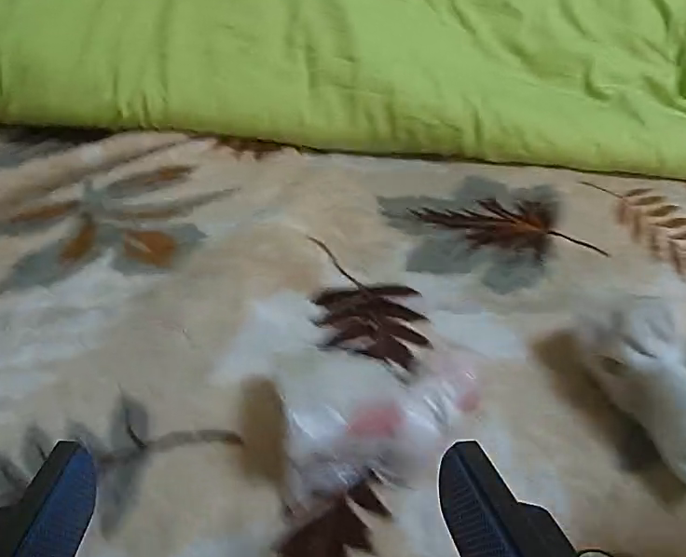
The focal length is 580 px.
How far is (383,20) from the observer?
17.20 inches

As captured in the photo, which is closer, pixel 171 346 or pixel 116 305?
pixel 171 346

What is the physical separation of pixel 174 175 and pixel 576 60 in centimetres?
38.9

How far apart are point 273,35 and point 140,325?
270 mm

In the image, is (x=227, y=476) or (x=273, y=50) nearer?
(x=227, y=476)

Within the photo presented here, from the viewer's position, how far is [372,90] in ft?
1.379

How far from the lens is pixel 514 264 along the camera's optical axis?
0.344 meters

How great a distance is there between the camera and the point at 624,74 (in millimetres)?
521

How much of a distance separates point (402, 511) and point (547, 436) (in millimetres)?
81

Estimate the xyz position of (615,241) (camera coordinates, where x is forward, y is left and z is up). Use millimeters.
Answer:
(382, -198, 28)

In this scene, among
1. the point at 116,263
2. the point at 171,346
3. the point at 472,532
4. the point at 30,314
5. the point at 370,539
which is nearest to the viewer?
the point at 472,532

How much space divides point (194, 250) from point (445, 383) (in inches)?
6.12

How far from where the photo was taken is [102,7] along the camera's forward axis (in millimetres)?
384

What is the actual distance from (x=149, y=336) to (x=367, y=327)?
0.103 m

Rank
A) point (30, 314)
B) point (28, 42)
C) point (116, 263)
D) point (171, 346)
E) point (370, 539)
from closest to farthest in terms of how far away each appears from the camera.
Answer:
point (370, 539) < point (171, 346) < point (30, 314) < point (116, 263) < point (28, 42)

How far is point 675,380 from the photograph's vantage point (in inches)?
8.52

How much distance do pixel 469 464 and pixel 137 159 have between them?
345mm

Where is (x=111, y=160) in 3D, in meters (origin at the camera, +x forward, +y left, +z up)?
(0.373, 0.160, 0.084)

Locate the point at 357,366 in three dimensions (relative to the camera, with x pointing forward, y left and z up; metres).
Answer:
(0.209, -0.006, -0.032)

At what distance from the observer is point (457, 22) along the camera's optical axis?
483 millimetres

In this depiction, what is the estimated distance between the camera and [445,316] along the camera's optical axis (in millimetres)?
296

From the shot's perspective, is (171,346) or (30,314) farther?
(30,314)

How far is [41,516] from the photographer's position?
0.263 feet
